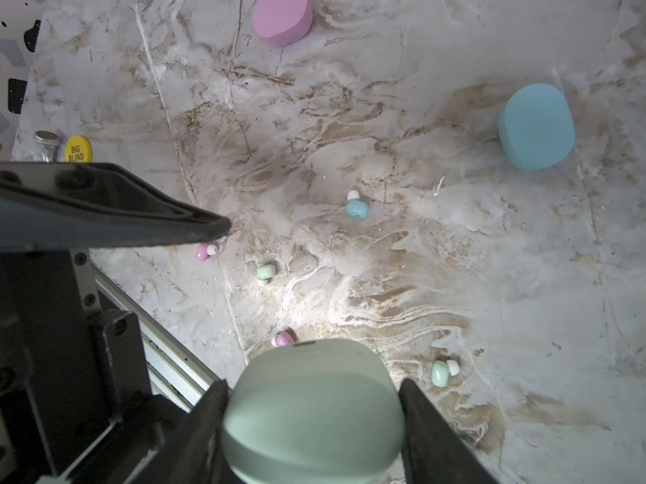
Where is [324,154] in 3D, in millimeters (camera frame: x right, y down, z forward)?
(1, -85, 282)

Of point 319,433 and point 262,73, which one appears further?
point 262,73

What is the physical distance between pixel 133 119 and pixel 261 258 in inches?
10.08

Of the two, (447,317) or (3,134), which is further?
(3,134)

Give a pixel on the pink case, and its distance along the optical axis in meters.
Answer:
(282,19), 0.261 meters

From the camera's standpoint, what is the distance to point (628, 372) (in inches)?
8.74

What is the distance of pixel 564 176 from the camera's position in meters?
0.226

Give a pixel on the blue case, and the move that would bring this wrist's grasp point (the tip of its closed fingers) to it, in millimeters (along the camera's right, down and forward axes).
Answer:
(536, 125), offset (163, -132, 114)

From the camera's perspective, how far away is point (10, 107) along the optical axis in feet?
1.504

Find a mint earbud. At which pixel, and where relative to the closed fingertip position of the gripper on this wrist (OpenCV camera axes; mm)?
[441,372], offset (110, 60, 155)

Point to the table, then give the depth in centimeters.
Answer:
(477, 273), 24.8 centimeters

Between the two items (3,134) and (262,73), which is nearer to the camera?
(262,73)

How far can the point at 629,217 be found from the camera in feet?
0.709

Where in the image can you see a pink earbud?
(284,338)

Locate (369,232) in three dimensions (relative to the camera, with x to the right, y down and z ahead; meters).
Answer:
(0.046, -0.009, 0.274)

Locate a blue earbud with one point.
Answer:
(355,205)

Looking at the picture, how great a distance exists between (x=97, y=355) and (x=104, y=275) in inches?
13.73

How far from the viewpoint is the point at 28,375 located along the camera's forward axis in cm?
9.3

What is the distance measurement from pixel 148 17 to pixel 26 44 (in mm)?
304

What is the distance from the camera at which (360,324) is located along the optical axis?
282 millimetres

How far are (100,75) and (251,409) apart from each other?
1.595 ft

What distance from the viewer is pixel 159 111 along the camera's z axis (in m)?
0.341

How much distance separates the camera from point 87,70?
1.229ft
